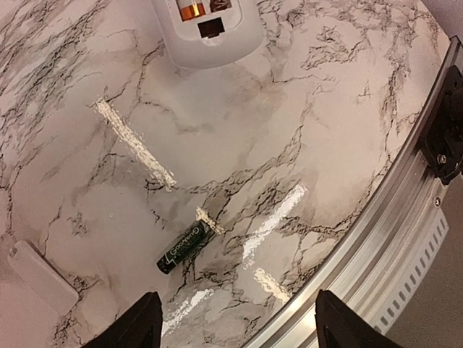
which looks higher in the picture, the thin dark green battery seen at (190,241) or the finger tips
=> The thin dark green battery seen at (190,241)
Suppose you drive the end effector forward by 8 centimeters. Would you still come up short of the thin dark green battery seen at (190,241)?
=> Nope
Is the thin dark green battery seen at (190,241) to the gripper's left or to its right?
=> left
